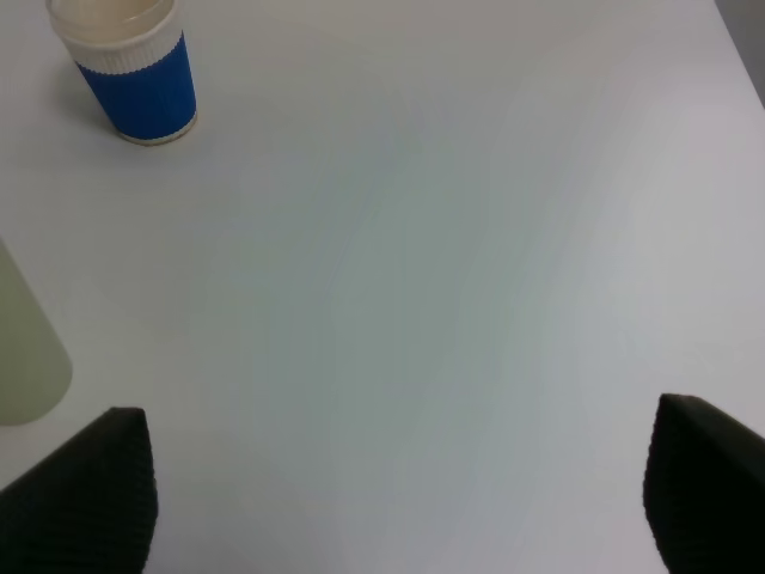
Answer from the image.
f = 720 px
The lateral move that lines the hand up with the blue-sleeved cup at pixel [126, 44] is 147 millimetres to the left.
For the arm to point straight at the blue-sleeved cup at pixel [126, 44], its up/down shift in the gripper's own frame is 46 millimetres up.
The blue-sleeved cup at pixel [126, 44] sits 411 millimetres from the camera.
